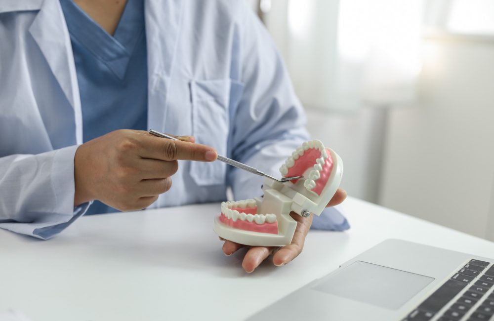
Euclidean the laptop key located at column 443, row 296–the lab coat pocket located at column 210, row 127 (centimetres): 42.4
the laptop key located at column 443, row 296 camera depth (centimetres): 70.9
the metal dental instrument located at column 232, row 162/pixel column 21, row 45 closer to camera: metal dental instrument located at column 232, row 162
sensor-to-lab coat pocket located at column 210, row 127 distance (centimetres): 103.5
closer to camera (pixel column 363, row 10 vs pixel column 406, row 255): pixel column 406, row 255
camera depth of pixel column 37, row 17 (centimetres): 92.4
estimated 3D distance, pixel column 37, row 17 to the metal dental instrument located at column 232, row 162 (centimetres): 31.9
